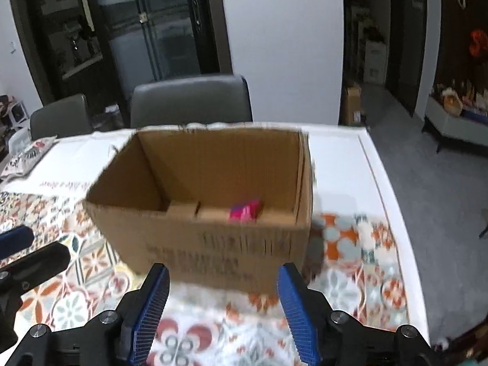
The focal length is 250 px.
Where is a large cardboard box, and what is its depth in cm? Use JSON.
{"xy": [161, 202], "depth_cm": 42.2}
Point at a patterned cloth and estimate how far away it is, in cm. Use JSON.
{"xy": [220, 342], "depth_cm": 26.4}
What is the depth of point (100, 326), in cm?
7.0
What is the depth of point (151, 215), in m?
0.22
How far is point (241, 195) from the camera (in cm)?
38.0
